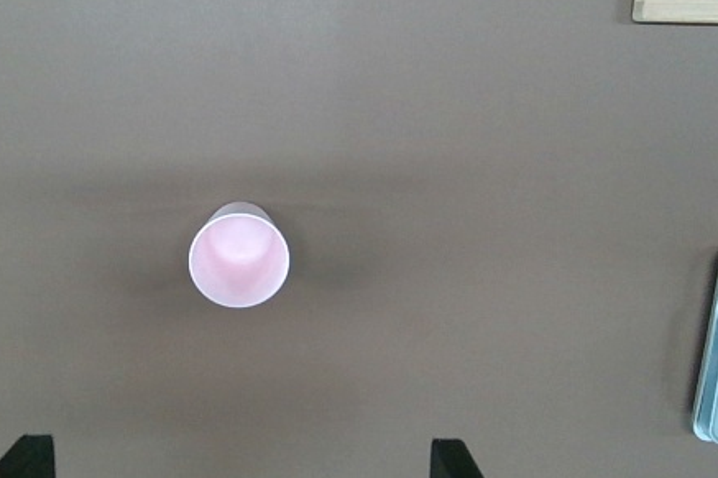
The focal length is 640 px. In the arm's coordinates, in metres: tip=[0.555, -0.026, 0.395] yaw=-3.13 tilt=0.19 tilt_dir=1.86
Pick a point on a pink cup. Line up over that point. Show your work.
Pink cup: pixel (239, 253)
Where the gripper would land: (248, 159)
Gap right in the picture ~ -0.011 m
Gap up in the picture ~ -0.079 m
Picture right, in the arm's axes = (cos(yaw), sin(yaw)) = (cos(-3.13), sin(-3.13)) = (-1.000, -0.012)
Picture up, in the arm's axes = (-sin(yaw), cos(yaw)) = (0.012, -1.000)
Move = gap right * picture right + gap up * picture up = -0.011 * (-1.000, -0.012) + (-0.079) * (0.012, -1.000) = (0.010, 0.079) m
Goal = tip + move = (0.555, -0.026) + (0.010, 0.079) = (0.565, 0.053) m
Distance to move = sqrt(0.010**2 + 0.079**2) = 0.080 m
Lined up before the move (within 0.02 m)? 0.080 >= 0.02, so no
